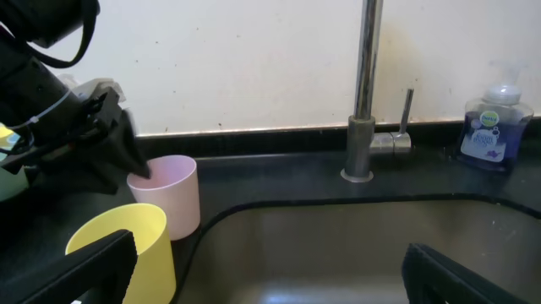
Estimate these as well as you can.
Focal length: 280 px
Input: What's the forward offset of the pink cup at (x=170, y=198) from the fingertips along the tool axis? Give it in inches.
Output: 5.9 inches along the approach axis.
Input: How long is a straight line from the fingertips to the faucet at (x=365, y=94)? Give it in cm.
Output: Around 31.0 centimeters to the faucet at (x=365, y=94).
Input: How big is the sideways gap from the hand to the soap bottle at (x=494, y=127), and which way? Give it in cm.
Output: It comes to 27.4 centimeters right.
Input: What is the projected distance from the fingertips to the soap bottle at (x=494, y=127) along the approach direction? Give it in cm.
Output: That'd be 26.7 centimeters.
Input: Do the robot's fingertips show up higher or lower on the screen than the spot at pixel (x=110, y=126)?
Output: In the image, the robot's fingertips appear lower than the spot at pixel (x=110, y=126).
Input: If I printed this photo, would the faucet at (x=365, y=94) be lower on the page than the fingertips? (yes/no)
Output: No.
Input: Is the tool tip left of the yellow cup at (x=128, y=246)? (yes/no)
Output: no
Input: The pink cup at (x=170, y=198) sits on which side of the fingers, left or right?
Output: left
